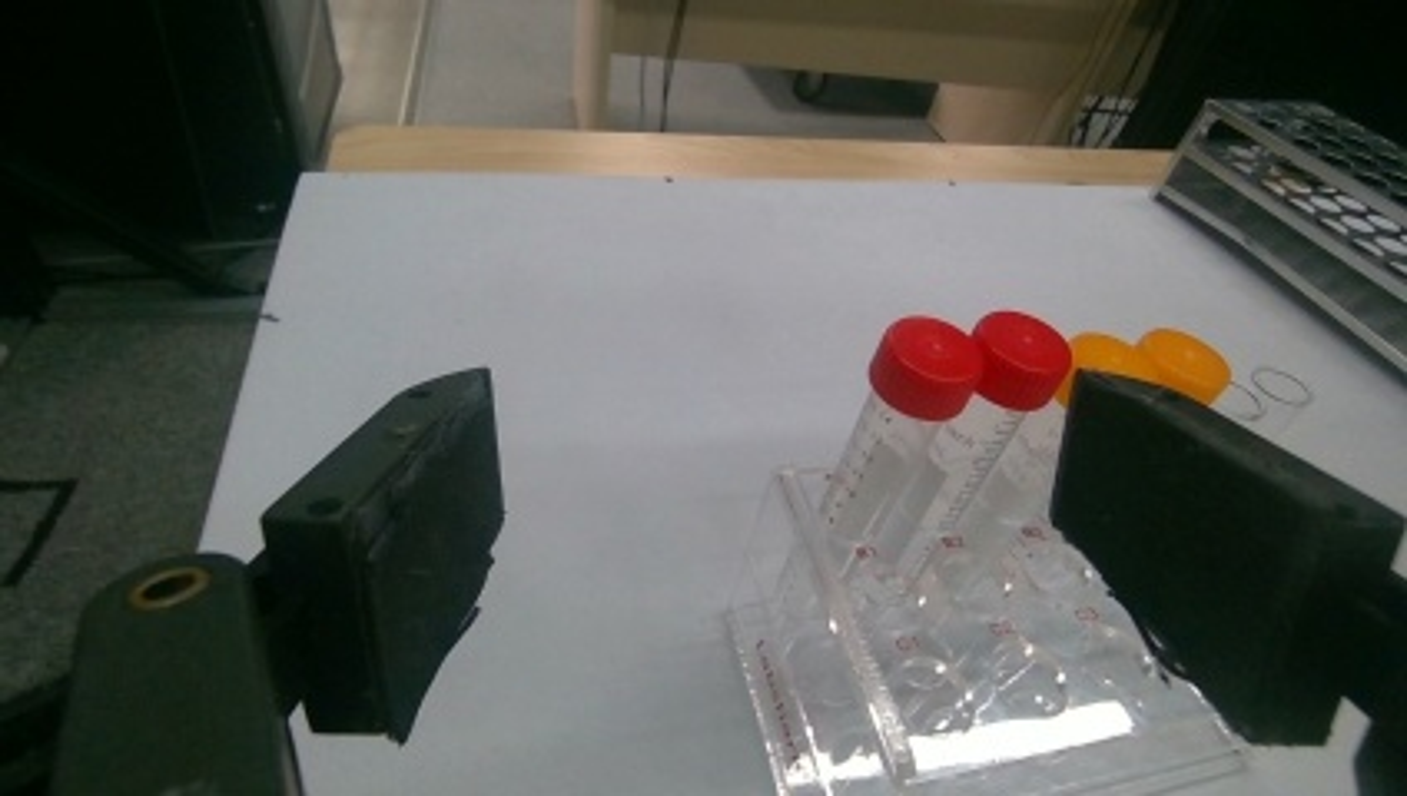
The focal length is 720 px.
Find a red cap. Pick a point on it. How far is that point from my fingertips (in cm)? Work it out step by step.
Where the fingertips would meet: pixel (766, 410), depth ≈ 11.2 cm
Red cap: pixel (924, 366), depth ≈ 14.2 cm
Ahead = object depth − fingertip depth = 14.2 − 11.2 = 3.0 cm
Right of the fingertips ≈ 3.4 cm
Down from the fingertips ≈ -0.8 cm
Straight-line distance = √(ahead² + right² + down²) = √(3.0² + 3.4² + (-0.8)²) = 4.6 cm
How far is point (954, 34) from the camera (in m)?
1.590
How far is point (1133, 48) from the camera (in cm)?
162.4
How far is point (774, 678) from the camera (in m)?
0.222
